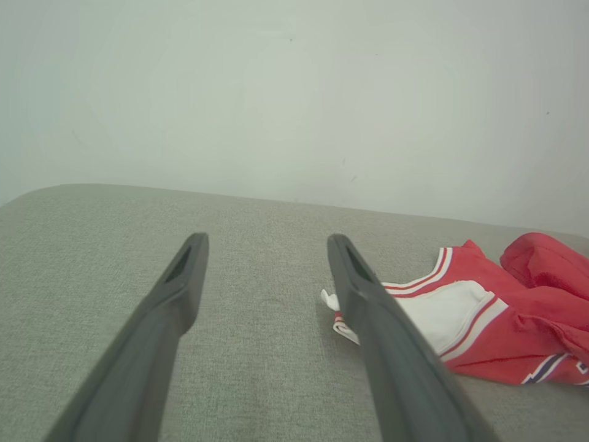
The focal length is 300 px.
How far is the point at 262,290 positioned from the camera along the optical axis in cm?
27.3

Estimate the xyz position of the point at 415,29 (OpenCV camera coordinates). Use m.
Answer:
(0.220, -0.350, 0.556)

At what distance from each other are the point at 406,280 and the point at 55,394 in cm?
31.3

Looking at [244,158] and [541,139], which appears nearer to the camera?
[244,158]

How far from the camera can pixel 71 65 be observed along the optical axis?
487 millimetres

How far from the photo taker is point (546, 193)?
765 millimetres

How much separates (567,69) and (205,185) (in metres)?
0.777

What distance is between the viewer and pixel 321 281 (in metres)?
0.300

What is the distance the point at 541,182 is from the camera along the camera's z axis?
2.456 ft

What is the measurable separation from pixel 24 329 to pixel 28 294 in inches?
1.55

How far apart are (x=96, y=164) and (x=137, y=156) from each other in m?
0.091

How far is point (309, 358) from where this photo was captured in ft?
0.737

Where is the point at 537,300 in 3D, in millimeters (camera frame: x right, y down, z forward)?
(202, 66, 272)

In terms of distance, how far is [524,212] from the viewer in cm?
78.4

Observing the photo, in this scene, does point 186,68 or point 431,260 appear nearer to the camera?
point 431,260

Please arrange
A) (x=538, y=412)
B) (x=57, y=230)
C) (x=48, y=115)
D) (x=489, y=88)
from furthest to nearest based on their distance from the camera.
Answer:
(x=489, y=88)
(x=48, y=115)
(x=57, y=230)
(x=538, y=412)

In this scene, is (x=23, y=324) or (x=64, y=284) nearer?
(x=23, y=324)

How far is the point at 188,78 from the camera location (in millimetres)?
530

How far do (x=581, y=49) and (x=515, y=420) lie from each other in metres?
0.750

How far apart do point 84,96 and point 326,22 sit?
47.2cm

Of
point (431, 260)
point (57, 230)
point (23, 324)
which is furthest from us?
point (431, 260)

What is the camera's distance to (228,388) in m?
0.195

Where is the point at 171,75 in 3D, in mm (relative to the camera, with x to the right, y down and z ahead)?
(-228, -273, 523)
